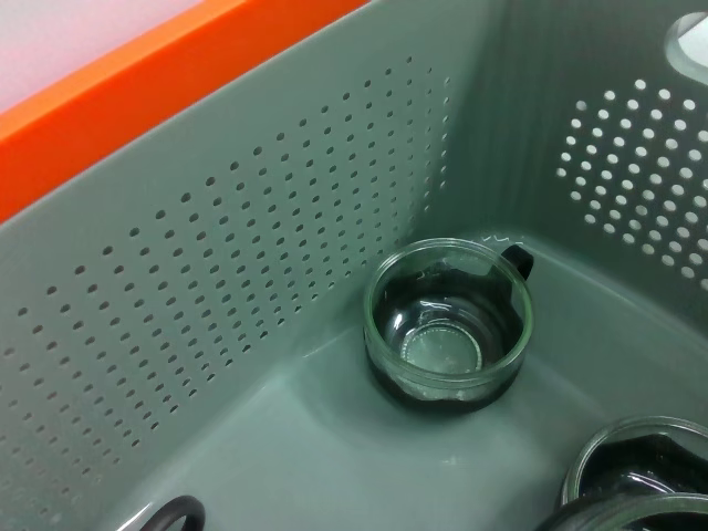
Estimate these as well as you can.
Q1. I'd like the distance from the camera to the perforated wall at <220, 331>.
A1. 278mm.

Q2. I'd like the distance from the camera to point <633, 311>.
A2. 334mm.

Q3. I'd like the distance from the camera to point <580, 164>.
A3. 309mm.

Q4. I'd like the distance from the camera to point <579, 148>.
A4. 304mm.

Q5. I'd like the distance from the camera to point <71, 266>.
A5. 204mm.

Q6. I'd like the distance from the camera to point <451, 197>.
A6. 337mm.

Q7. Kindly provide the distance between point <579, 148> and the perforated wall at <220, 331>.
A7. 177mm.

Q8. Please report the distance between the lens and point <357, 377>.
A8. 328mm.

